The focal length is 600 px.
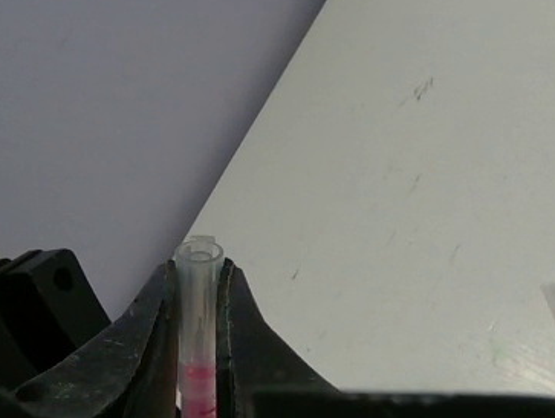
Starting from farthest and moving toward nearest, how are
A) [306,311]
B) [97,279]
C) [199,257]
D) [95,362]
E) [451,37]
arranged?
[97,279]
[451,37]
[306,311]
[199,257]
[95,362]

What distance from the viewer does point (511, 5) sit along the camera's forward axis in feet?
1.857

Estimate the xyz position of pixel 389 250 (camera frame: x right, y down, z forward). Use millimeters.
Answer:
(94, 35, 525)

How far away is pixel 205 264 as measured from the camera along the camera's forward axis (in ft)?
0.445

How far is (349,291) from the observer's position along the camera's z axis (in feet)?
1.751

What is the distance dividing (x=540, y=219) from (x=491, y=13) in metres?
0.234

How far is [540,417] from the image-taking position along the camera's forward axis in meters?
0.036

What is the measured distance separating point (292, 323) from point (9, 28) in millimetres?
429

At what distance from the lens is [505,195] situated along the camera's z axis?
18.67 inches

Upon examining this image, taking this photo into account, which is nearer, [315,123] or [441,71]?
[441,71]

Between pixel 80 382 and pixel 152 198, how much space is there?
2.253ft

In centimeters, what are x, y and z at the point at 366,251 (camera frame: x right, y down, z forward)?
(7.7, 3.8, 54.2)

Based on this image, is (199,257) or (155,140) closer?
(199,257)

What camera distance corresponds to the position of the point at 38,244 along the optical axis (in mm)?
681

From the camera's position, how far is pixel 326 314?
539mm

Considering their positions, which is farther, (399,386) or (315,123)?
(315,123)

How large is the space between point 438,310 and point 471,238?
62 millimetres

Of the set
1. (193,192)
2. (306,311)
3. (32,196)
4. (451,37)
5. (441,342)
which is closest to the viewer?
(441,342)

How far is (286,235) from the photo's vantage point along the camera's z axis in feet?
2.065

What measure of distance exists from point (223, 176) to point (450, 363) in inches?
16.24

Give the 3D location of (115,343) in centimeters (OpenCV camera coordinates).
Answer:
(-2.6, 2.1, 9.4)

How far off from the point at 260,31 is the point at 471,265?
0.458 metres

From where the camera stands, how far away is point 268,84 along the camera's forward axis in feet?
2.660
